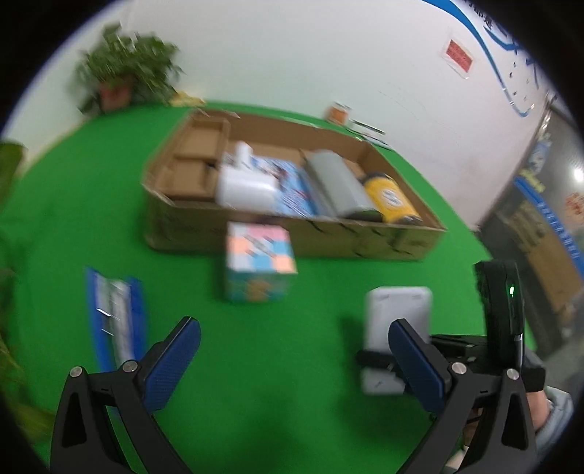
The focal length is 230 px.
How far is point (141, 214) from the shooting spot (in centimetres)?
25.6

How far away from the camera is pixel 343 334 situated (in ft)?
0.766

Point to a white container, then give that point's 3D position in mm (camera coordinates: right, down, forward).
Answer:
(245, 186), at (-47, -65, 216)

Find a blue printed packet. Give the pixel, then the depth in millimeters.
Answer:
(292, 190), 319 millimeters

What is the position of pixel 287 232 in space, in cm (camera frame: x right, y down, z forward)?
(-0.4, -2.1, 25.2)

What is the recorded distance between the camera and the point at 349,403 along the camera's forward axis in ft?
0.590

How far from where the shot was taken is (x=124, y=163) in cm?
31.9

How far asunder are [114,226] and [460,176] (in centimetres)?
196.8

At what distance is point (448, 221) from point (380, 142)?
1.889ft

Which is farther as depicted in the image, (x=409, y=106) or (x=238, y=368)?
(x=409, y=106)

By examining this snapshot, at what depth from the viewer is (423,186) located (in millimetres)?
715

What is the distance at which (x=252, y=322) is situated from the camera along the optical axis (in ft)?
0.704

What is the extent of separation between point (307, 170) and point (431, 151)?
1.291 meters

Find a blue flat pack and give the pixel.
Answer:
(113, 314)

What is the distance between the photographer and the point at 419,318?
0.174 m

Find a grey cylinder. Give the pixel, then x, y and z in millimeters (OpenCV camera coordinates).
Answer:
(336, 182), at (60, -91, 288)

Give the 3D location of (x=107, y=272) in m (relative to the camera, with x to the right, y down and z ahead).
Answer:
(-0.205, 0.024, 0.189)

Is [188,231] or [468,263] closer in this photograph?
[188,231]

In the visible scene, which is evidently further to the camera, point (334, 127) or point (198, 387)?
point (334, 127)

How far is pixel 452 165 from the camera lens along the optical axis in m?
1.235

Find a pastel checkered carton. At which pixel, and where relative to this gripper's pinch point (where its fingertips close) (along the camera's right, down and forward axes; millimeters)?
(259, 263), offset (-28, -24, 66)

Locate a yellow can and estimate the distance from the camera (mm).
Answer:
[391,197], 298 mm

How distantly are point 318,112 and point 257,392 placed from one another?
1066mm
